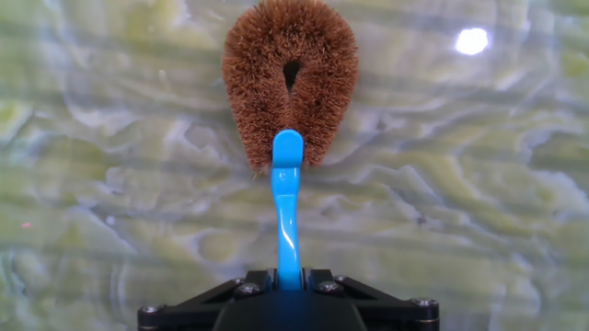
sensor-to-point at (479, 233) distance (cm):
32
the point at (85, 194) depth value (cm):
30
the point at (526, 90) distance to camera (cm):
28
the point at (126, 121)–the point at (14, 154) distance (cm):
8
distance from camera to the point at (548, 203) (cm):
31
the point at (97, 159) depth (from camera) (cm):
29
